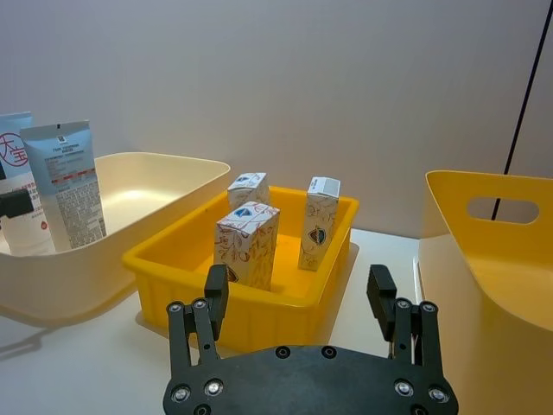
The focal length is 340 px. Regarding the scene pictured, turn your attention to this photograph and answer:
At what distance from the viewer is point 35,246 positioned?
1.343 feet

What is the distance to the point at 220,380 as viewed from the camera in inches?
4.39

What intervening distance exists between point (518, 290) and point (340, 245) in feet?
0.75

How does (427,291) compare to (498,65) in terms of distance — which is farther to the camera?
(498,65)

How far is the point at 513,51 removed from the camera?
388mm

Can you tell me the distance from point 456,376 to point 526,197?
0.28 metres

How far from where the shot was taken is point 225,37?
50.1 cm

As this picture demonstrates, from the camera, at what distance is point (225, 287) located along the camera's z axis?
0.16 meters

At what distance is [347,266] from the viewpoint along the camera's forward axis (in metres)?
0.43

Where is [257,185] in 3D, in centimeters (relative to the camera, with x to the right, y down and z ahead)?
(-2.3, -2.5, 38.3)

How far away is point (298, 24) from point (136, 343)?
43.2cm

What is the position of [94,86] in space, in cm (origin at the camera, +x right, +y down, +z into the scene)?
(-33.8, -22.5, 62.2)

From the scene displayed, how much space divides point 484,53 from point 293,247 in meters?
0.33

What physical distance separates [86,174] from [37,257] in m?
0.11

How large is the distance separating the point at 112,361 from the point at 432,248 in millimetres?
309

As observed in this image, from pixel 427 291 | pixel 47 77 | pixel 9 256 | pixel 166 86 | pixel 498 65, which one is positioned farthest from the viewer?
pixel 47 77

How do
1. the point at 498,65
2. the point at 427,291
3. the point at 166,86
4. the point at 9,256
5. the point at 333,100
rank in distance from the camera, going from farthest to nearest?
the point at 166,86, the point at 333,100, the point at 498,65, the point at 427,291, the point at 9,256

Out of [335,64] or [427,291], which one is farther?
[335,64]

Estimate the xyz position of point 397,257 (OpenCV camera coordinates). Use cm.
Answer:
(16.0, 6.6, 45.2)

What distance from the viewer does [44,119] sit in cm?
70.5

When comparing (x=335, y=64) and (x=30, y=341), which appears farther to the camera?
(x=335, y=64)

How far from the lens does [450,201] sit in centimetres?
42.4

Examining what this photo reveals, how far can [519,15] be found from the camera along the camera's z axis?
1.230ft
